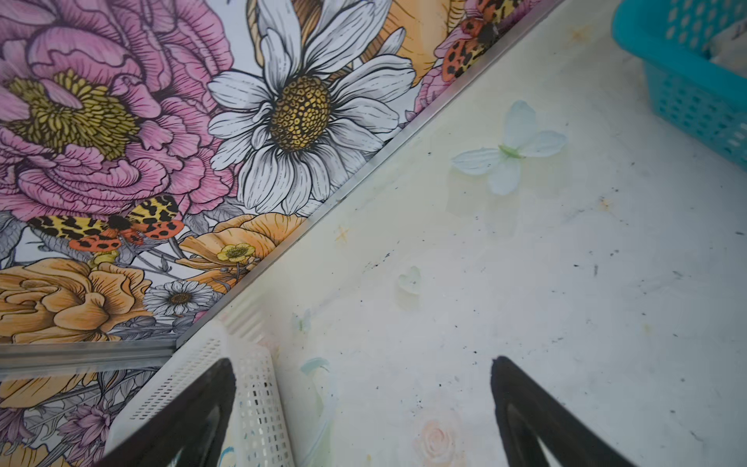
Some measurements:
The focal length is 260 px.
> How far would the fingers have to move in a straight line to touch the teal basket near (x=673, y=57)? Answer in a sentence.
Measured at the fingertips, my distance to the teal basket is 0.258 m.
